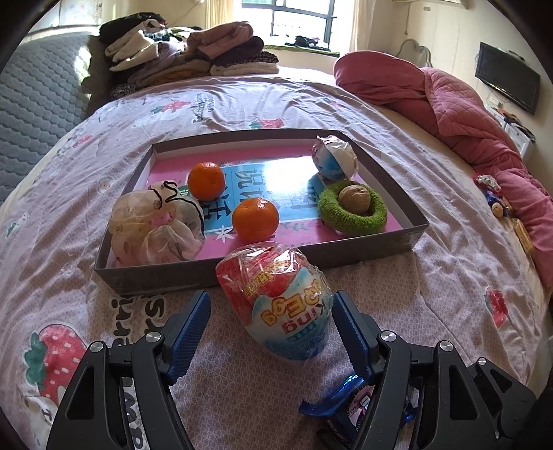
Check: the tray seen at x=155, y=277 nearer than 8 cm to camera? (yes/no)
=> No
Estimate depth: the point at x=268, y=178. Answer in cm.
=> About 25.0 cm
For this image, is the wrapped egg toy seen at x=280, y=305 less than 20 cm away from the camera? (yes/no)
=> Yes
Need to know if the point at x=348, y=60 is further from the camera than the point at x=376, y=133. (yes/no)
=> Yes
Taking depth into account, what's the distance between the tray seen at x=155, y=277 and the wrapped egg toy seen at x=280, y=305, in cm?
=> About 9.5 cm
